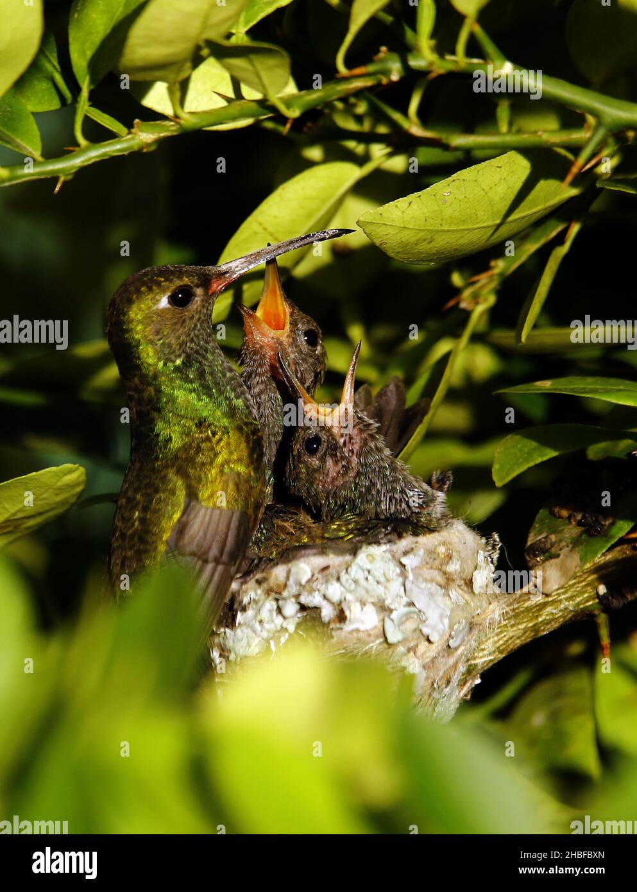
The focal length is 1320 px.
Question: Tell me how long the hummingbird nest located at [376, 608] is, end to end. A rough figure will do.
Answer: 0.04 m

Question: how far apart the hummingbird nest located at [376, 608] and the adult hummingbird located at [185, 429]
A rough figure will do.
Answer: 0.04 m

